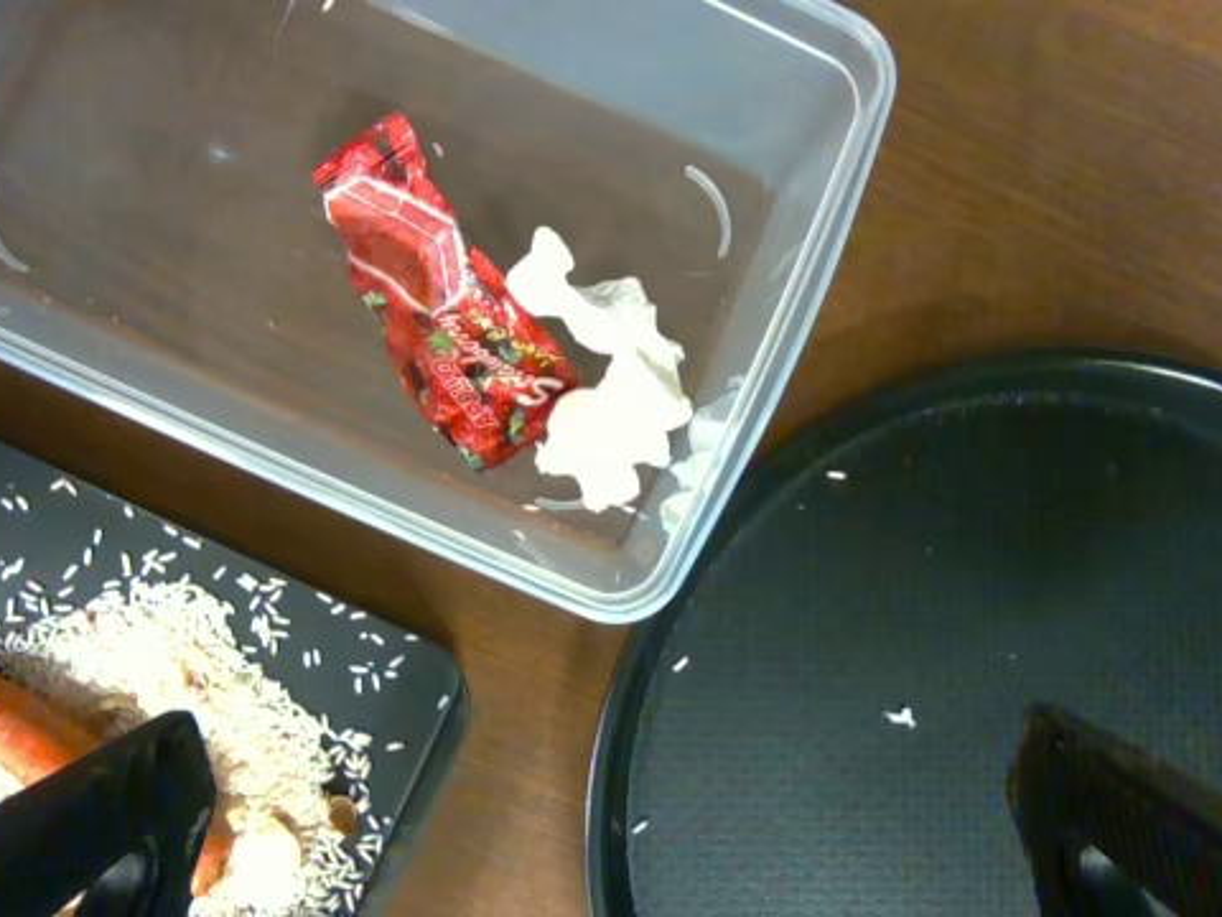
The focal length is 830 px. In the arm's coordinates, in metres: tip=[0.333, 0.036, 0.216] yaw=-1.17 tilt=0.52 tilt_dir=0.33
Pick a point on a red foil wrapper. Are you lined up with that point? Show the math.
Red foil wrapper: pixel (482, 368)
Going straight down, the gripper lands at: (596, 616)
Gap right in the picture: about -0.042 m
Gap up in the picture: about 0.082 m
Picture right, in the arm's axes = (cos(yaw), sin(yaw)) = (cos(-1.17), sin(-1.17)) = (0.390, -0.921)
Picture up, in the arm's axes = (-sin(yaw), cos(yaw)) = (0.921, 0.390)
Move = gap right * picture right + gap up * picture up = -0.042 * (0.390, -0.921) + 0.082 * (0.921, 0.390) = (0.059, 0.071) m
Goal = tip + move = (0.333, 0.036) + (0.059, 0.071) = (0.392, 0.107) m
Length of the move = sqrt(0.059^2 + 0.071^2) = 0.092 m
Lined up (within 0.02 m)? 0.092 >= 0.02, so no
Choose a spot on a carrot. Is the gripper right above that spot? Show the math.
Carrot: pixel (19, 729)
Going straight down, the gripper lands at: (596, 616)
Gap right in the picture: about -0.203 m
Gap up in the picture: about -0.050 m
Picture right, in the arm's axes = (cos(yaw), sin(yaw)) = (cos(-1.17), sin(-1.17)) = (0.390, -0.921)
Picture up, in the arm's axes = (-sin(yaw), cos(yaw)) = (0.921, 0.390)
Move = gap right * picture right + gap up * picture up = -0.203 * (0.390, -0.921) + (-0.050) * (0.921, 0.390) = (-0.125, 0.167) m
Goal = tip + move = (0.333, 0.036) + (-0.125, 0.167) = (0.208, 0.203) m
Length of the move = sqrt((-0.125)^2 + 0.167^2) = 0.209 m
Lined up (within 0.02 m)? 0.209 >= 0.02, so no
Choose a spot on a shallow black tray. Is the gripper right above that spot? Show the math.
Shallow black tray: pixel (1101, 538)
Going straight down, the gripper lands at: (596, 616)
Gap right in the picture: about 0.201 m
Gap up in the picture: about 0.019 m
Picture right, in the arm's axes = (cos(yaw), sin(yaw)) = (cos(-1.17), sin(-1.17)) = (0.390, -0.921)
Picture up, in the arm's axes = (-sin(yaw), cos(yaw)) = (0.921, 0.390)
Move = gap right * picture right + gap up * picture up = 0.201 * (0.390, -0.921) + 0.019 * (0.921, 0.390) = (0.096, -0.178) m
Goal = tip + move = (0.333, 0.036) + (0.096, -0.178) = (0.429, -0.142) m
Length of the move = sqrt(0.096^2 + (-0.178)^2) = 0.202 m
Lined up (within 0.02 m)? 0.202 >= 0.02, so no
